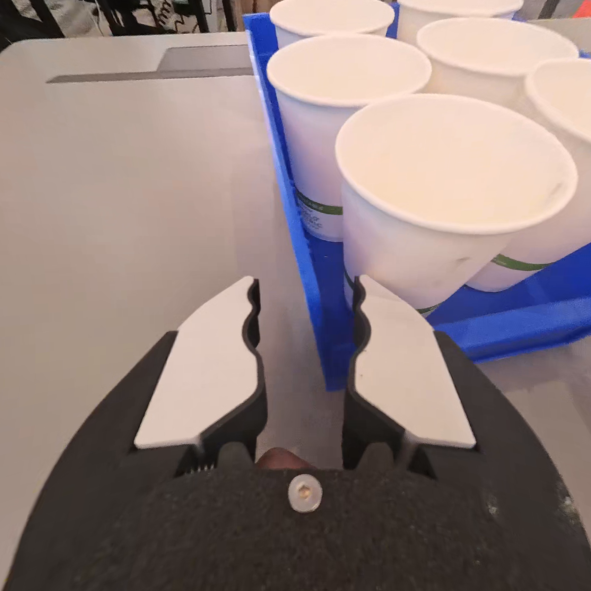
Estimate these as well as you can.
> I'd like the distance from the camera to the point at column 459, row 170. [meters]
about 0.112 m
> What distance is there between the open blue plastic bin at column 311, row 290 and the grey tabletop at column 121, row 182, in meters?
about 0.274 m
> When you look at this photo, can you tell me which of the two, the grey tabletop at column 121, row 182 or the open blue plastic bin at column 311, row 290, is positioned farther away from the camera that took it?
the grey tabletop
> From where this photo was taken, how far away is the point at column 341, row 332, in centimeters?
about 18.8 cm
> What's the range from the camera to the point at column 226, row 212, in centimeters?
about 26.1 cm
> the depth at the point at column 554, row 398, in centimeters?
about 15.9 cm
